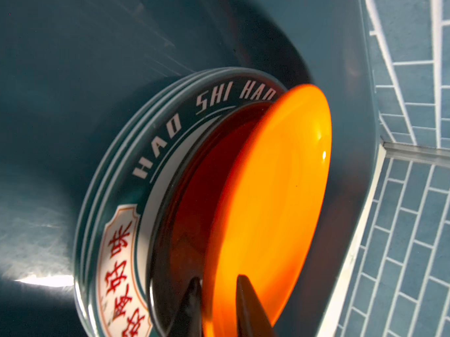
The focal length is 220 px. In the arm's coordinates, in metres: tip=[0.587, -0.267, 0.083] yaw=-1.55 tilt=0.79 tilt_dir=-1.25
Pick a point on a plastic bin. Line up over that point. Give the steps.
Plastic bin: pixel (14, 80)
Spot straight below the gripper: (156, 218)
Offset right in the image: about -0.051 m
Offset up in the image: about 0.076 m
Image right, in the arm's axes = (cos(yaw), sin(yaw)) = (cos(-1.55), sin(-1.55)) = (0.021, -1.000)
Image up, in the arm's axes = (-sin(yaw), cos(yaw)) = (1.000, 0.021)
Move = offset right * image right + offset up * image up = -0.051 * (0.021, -1.000) + 0.076 * (1.000, 0.021) = (0.075, 0.053) m
Target = tip + move = (0.587, -0.267) + (0.075, 0.053) = (0.662, -0.214) m
Length of the move = sqrt(0.075^2 + 0.053^2) = 0.092 m
Lined up to begin with (within 0.02 m)? 0.092 >= 0.02, so no
